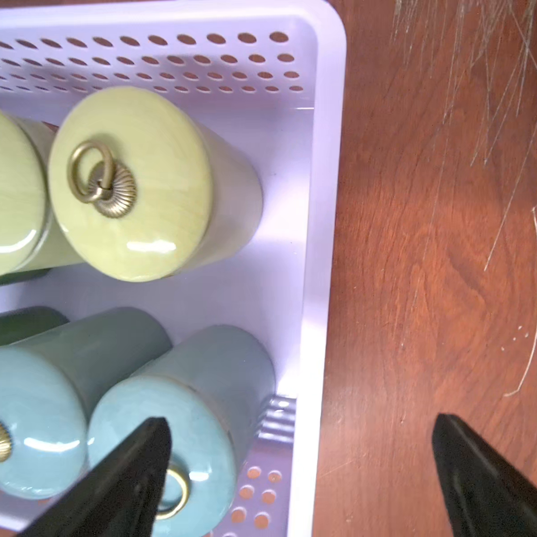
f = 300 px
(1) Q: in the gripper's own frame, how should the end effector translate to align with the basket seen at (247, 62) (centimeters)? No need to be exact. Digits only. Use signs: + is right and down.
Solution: -3, -11
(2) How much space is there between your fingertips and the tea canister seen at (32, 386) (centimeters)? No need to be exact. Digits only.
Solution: 14
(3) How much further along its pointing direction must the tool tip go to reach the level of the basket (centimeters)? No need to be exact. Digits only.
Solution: 12
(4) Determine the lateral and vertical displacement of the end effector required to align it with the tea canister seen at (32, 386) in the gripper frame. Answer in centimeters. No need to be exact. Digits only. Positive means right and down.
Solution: -13, 3
